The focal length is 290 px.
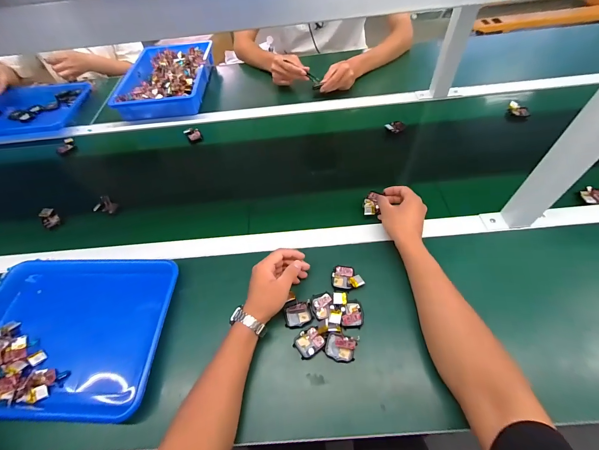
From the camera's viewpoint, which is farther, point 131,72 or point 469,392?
point 131,72

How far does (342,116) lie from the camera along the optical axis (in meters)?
1.360

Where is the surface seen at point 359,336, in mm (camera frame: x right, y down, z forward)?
(92, 173, 446)

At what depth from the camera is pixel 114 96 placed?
0.779 meters

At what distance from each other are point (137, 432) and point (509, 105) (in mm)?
1230

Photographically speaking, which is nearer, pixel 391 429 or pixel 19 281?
pixel 391 429

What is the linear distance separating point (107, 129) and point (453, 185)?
942 mm

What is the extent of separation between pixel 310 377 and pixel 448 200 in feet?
1.726

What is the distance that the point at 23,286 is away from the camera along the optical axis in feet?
1.736

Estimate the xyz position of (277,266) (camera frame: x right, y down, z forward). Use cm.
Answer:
(-3.7, 6.9, 47.6)

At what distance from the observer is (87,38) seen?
0.295 m

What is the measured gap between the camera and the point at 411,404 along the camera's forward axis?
390mm

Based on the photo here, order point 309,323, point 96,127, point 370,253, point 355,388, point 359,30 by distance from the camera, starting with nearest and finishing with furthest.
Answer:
1. point 355,388
2. point 309,323
3. point 370,253
4. point 96,127
5. point 359,30

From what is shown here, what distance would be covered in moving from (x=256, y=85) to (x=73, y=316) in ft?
2.915

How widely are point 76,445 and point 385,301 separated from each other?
0.693m

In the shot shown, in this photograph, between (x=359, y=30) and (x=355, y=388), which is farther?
(x=359, y=30)

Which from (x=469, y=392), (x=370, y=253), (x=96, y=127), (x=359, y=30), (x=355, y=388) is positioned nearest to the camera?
(x=469, y=392)

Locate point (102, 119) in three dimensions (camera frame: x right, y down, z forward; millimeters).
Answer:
(-603, -323, 884)

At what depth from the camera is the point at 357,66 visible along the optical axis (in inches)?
32.49

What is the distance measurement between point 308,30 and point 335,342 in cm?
98.7

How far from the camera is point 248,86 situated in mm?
1045

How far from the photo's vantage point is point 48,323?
0.509m

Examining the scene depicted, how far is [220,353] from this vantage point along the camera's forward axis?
40.6 centimetres
